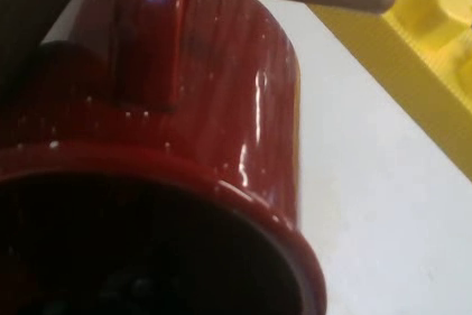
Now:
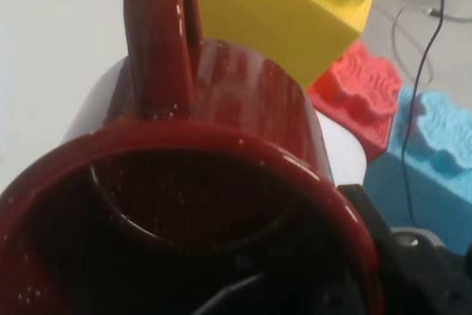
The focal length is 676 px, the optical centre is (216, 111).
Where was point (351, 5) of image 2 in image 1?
out of view
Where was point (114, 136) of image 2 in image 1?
moved
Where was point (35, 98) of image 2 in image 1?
hidden
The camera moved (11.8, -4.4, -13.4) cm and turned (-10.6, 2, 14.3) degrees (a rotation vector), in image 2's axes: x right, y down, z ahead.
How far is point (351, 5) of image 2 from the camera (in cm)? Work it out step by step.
Match in image 1: out of view, so can't triangulate
Depth by eye ≈ 86.7 cm
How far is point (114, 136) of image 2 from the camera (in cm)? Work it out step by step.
Match in image 1: it moved, so can't triangulate
Depth by eye ≈ 12.4 cm
